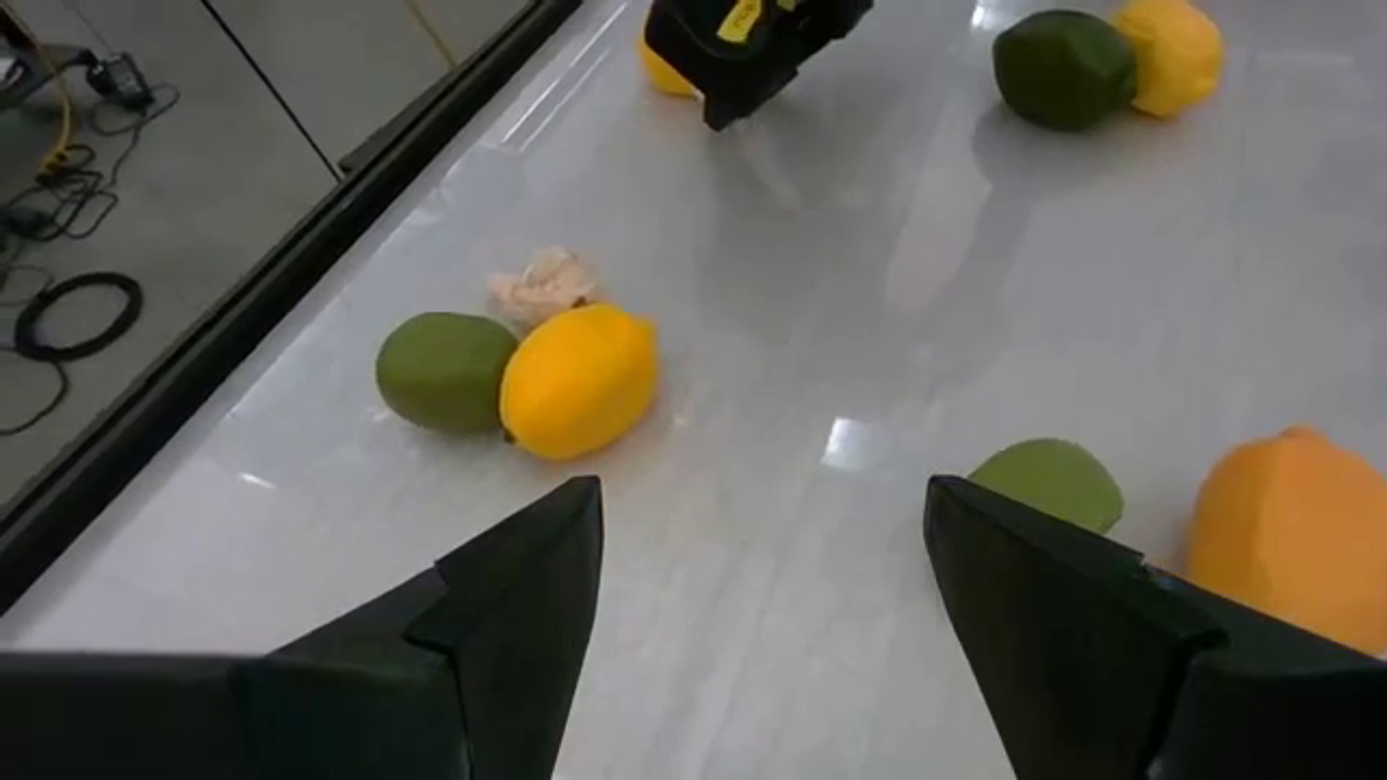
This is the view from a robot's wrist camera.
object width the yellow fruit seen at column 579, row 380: 5.7 cm
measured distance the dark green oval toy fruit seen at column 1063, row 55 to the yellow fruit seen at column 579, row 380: 29.6 cm
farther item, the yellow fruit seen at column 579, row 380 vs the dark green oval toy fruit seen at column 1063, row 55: The dark green oval toy fruit
